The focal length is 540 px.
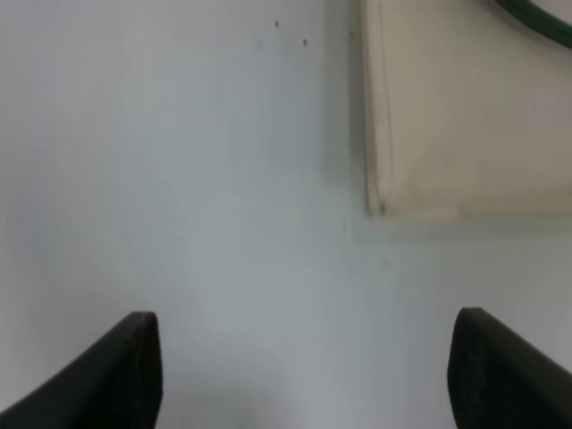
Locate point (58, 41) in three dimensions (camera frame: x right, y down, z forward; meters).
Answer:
(-0.159, -0.120, 0.374)

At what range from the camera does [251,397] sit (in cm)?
36.4

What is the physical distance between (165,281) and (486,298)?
0.709ft

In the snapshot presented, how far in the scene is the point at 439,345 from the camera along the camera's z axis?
36.5 centimetres

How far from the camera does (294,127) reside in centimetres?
37.1

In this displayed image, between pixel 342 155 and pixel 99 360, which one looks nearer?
pixel 99 360

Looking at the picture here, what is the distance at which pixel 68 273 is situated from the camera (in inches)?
14.43

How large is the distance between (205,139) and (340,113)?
0.09m

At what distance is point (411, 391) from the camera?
36.4 cm

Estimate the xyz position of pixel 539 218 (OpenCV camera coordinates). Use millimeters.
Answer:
(167, 0, 368)

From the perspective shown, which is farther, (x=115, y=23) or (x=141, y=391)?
(x=115, y=23)

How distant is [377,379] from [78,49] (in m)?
0.30

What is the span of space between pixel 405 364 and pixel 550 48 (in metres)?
0.23

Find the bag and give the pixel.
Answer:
[466,115]

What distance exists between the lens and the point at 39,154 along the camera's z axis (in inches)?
14.55

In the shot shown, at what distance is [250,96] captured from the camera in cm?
37.2

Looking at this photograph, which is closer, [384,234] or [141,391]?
[141,391]

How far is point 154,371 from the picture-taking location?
117 mm
